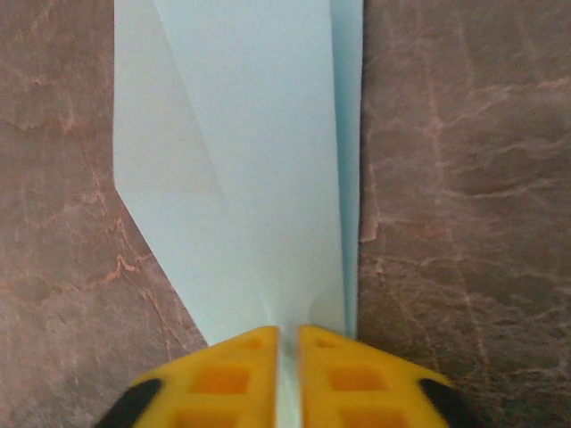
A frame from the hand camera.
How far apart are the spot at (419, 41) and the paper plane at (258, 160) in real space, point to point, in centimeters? Approximately 4.8 centimeters.
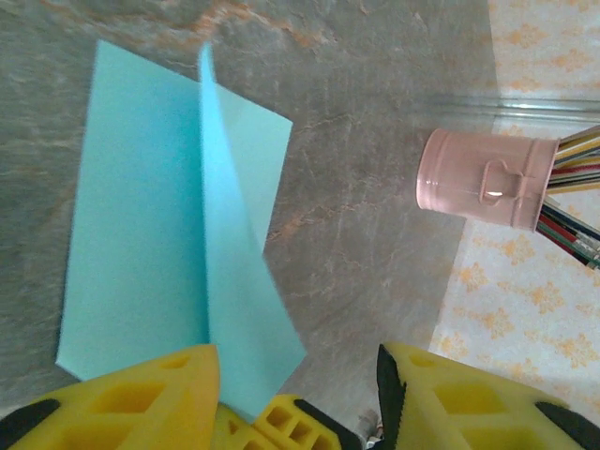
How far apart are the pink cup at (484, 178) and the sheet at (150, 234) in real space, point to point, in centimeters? Approximately 31.6 centimeters.
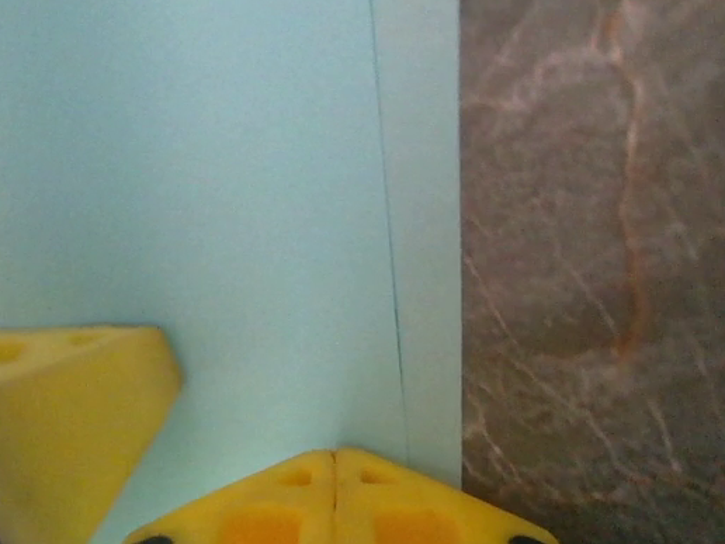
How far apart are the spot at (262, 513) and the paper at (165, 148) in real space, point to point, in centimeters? Approximately 6.0 centimeters.
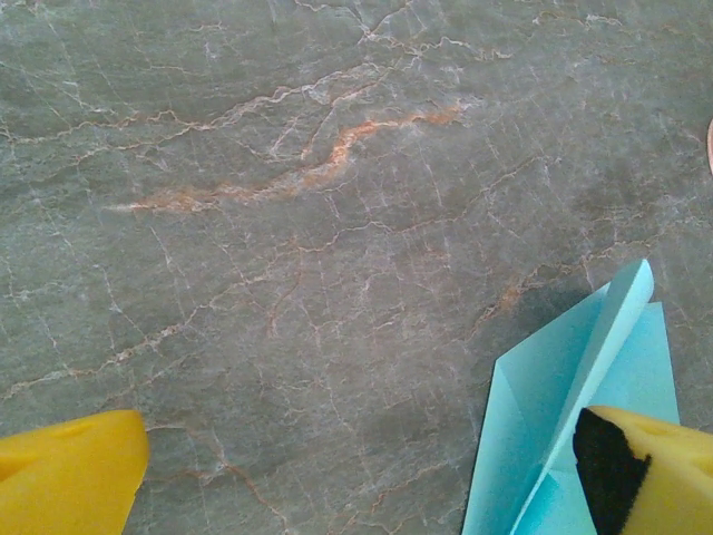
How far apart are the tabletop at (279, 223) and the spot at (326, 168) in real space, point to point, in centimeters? Approximately 3.5 centimeters.
